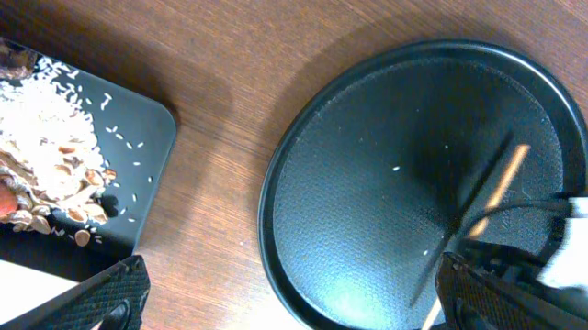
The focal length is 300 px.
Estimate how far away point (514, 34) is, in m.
0.297
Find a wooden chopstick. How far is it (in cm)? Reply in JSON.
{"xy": [521, 150], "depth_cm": 32.7}
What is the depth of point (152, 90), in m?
0.277
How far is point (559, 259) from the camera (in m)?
0.223
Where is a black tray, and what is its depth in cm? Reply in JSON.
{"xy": [392, 138], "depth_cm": 30.9}
